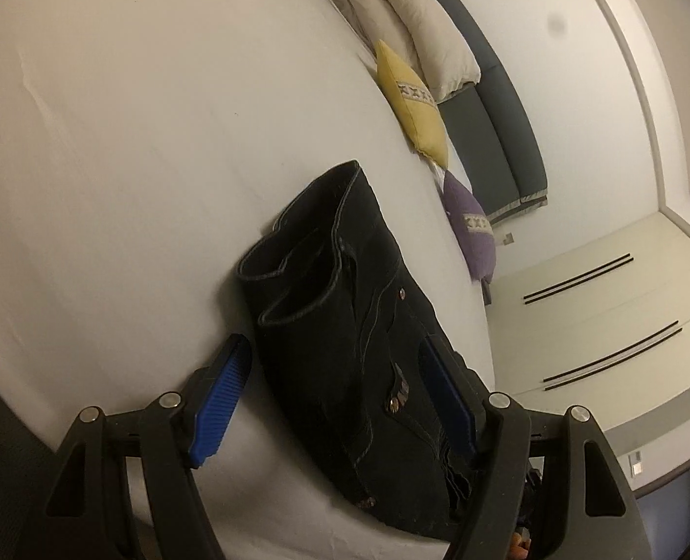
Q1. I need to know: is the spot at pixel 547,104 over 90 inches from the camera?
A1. No.

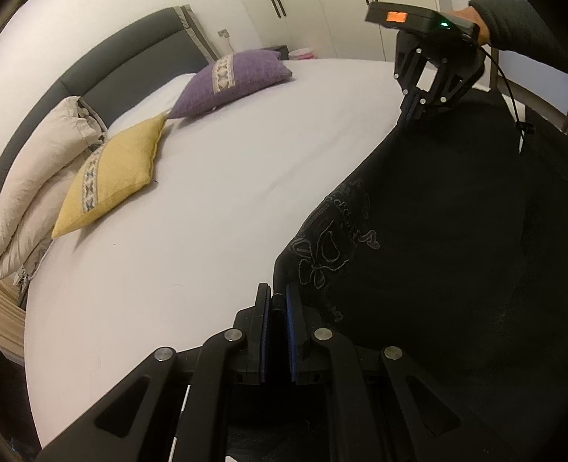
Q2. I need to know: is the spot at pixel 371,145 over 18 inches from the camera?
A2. No.

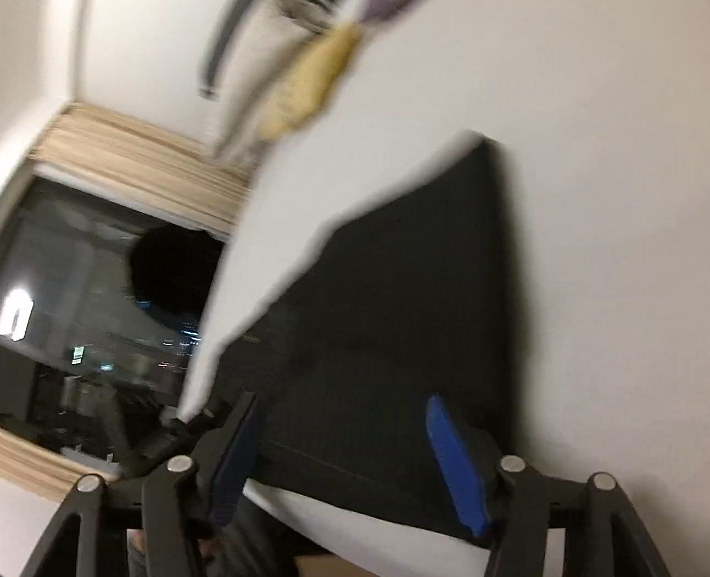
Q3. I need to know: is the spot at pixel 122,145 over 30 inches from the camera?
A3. Yes.

